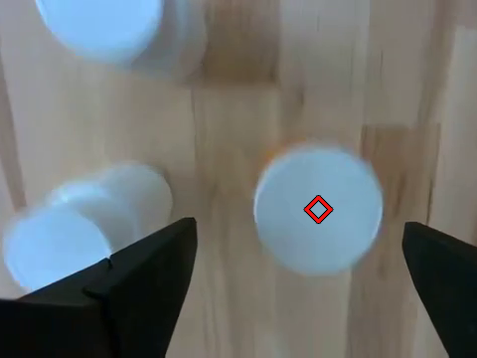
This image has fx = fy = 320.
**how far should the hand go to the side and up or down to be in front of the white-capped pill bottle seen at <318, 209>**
4 mm to the right, 9 mm up

